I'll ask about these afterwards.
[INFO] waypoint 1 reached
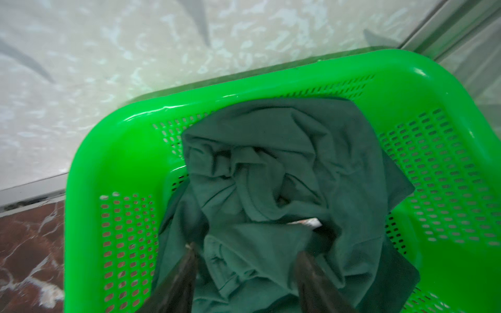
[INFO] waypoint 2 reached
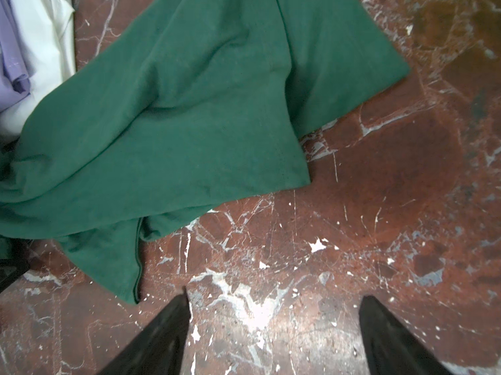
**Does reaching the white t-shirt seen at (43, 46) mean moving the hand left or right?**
left

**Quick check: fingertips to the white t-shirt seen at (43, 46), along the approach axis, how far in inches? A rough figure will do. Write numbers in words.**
ten inches

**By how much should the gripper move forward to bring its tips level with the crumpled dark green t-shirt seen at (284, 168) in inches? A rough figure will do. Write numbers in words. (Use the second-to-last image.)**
four inches

